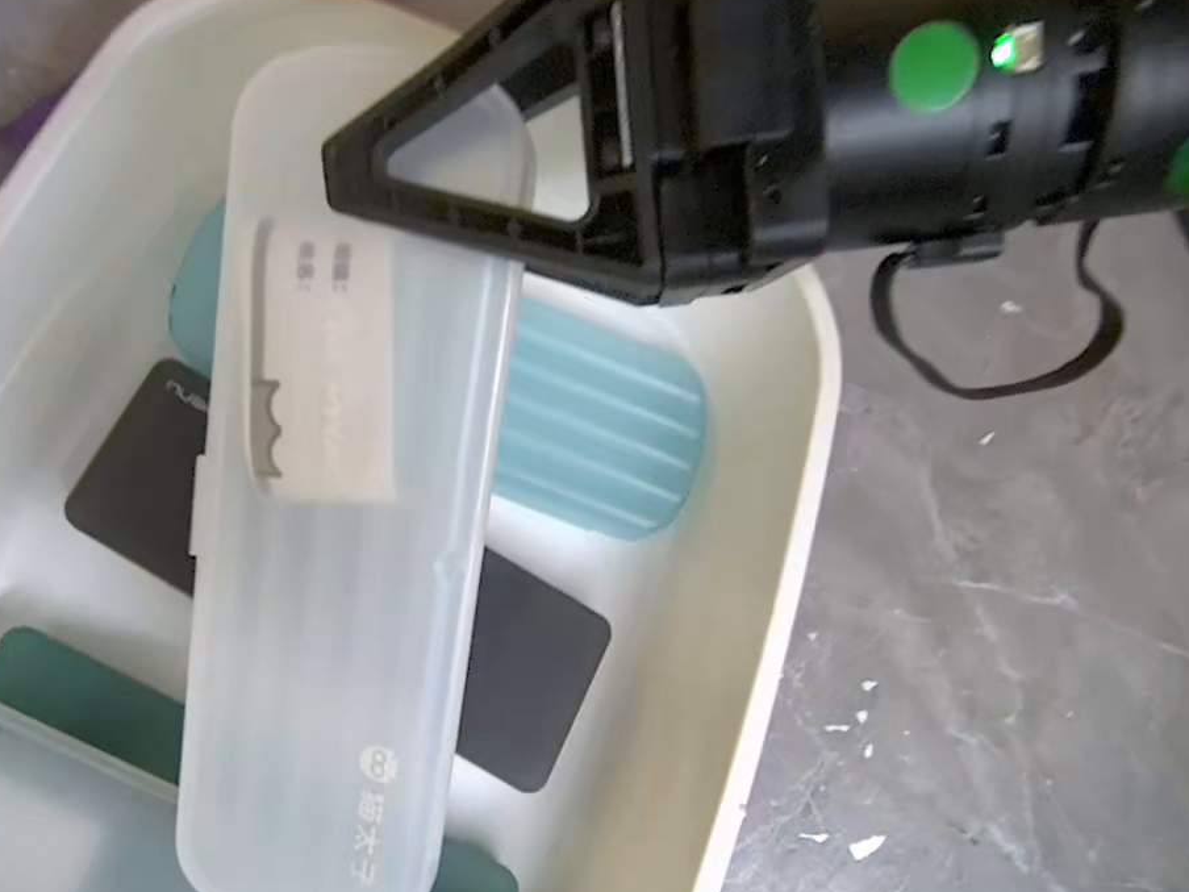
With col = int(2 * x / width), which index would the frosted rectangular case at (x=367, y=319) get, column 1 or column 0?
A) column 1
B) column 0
B
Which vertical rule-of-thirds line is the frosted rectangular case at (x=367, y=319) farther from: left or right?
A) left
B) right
B
